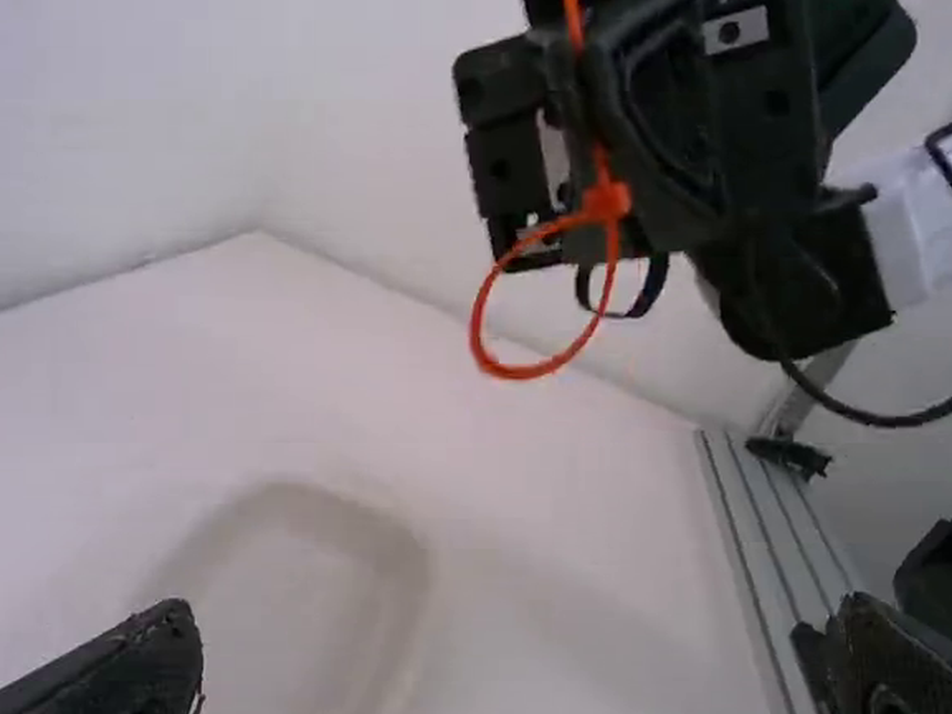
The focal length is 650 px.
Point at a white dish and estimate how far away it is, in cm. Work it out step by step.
Pixel: (299, 604)
Endpoints: (169, 559), (410, 691)
Size in pixels = sqrt((410 - 169)**2 + (691 - 559)**2) = 275 px
True size ~ 14.6 cm
Depth = focal length * true size / size in pixels = 650 * 14.6 / 275 = 34.5 cm
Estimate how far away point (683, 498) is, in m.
0.711
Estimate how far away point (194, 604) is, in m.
0.350
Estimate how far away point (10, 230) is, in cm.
51.4
